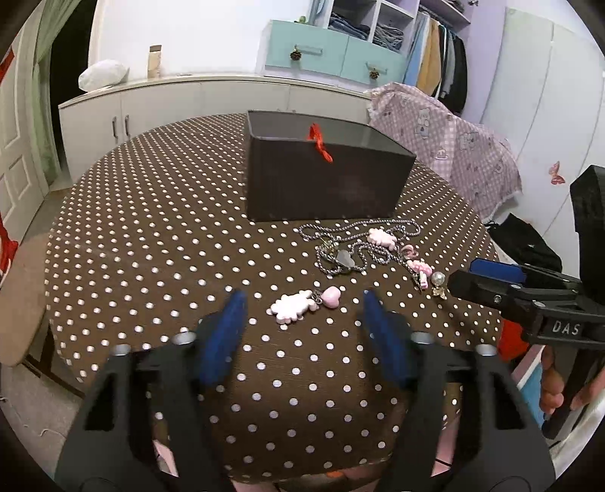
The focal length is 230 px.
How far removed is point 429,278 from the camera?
0.166m

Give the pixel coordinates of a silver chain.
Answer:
[355, 245]

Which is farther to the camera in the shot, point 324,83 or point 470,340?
point 324,83

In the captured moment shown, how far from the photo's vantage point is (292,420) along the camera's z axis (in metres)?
0.079

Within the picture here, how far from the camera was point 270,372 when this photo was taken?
0.096m

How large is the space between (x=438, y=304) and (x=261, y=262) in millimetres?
131

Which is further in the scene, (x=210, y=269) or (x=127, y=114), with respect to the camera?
(x=127, y=114)

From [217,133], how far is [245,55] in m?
1.130

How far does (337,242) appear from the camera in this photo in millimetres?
178

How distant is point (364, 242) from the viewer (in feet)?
0.590

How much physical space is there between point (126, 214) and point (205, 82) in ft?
2.812

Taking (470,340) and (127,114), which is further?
(127,114)

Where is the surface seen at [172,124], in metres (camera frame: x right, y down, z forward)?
(-0.245, -0.203, 0.351)

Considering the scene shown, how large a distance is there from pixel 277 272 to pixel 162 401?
108 mm

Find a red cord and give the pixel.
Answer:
[320, 144]

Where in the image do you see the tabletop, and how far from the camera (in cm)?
[151,235], 14.5 cm

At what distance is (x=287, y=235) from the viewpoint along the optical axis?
0.174 meters

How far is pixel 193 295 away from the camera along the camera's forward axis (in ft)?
0.389

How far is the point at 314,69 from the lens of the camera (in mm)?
893

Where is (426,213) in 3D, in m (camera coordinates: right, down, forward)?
(0.143, -0.024, 0.247)

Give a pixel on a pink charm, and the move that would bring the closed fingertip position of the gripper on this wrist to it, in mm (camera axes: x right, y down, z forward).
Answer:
(302,305), offset (0, 4, -8)

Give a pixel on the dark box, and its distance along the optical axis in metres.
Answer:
(321,182), 0.173 metres
